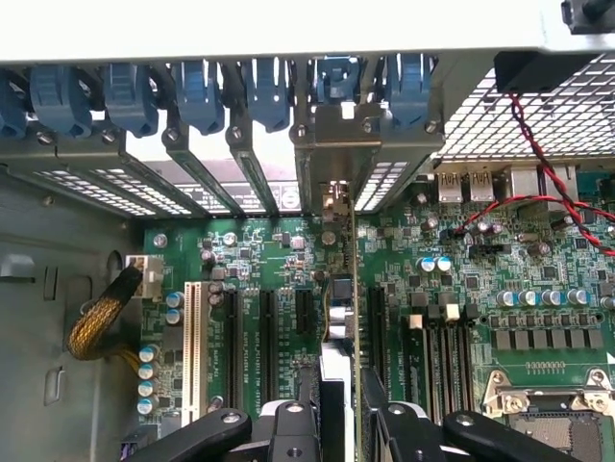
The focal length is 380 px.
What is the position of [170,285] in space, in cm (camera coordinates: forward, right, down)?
(22.0, -8.0, 2.9)

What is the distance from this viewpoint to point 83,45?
0.078m

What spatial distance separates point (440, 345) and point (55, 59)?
0.684 ft

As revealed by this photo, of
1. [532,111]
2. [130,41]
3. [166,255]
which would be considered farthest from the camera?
[166,255]

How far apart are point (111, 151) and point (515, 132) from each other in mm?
158

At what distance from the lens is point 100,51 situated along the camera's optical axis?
0.256 feet

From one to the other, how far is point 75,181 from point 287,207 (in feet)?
0.362

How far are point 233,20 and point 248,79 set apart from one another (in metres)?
0.030

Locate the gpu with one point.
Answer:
[339, 319]

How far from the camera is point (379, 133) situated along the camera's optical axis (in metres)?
0.118

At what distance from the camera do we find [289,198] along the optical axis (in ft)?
0.736

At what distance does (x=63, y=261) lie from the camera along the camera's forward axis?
0.165 m

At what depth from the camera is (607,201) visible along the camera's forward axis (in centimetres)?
22.5

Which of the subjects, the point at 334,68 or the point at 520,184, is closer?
the point at 334,68

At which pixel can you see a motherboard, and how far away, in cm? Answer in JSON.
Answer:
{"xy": [259, 260], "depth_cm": 22.3}

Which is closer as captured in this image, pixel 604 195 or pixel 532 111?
pixel 532 111

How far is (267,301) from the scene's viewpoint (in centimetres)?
21.4

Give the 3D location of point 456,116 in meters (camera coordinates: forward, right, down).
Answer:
(0.145, 0.058, -0.046)

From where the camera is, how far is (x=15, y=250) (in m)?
0.138
